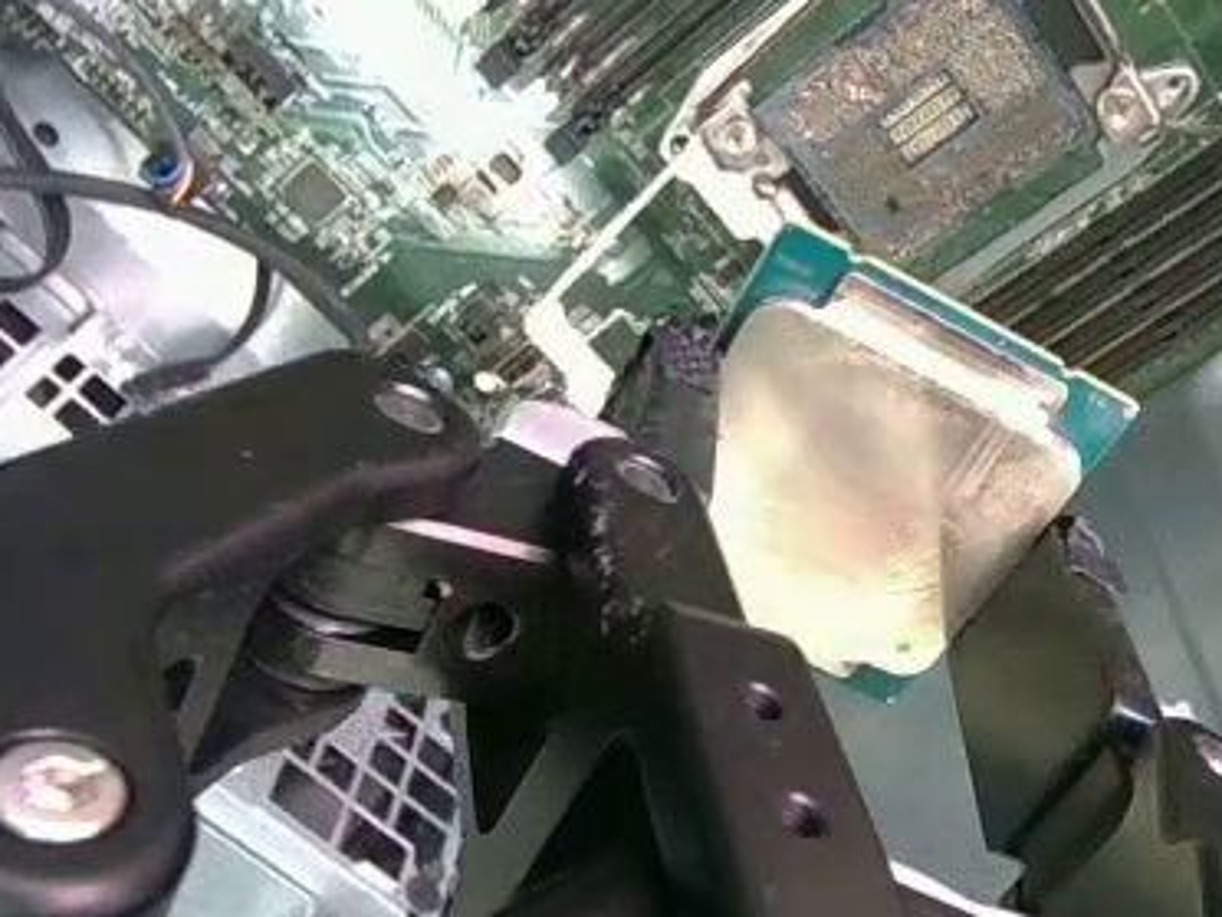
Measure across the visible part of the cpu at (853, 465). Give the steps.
Physical size ≈ 4.1 cm
Edge pixels: (716, 388), (1020, 558)
Apparent size = √((1020 − 716)² + (558 − 388)²) = 348 px
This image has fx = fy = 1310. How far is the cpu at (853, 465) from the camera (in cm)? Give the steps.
Distance = focal length × physical size / apparent size = 1310 × 4.1 / 348 = 15.4 cm
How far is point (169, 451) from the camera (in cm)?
8.5
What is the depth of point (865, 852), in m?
0.078
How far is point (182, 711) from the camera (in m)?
0.086
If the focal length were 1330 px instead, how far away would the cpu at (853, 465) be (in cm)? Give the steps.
Distance = focal length × physical size / apparent size = 1330 × 4.1 / 348 = 15.7 cm
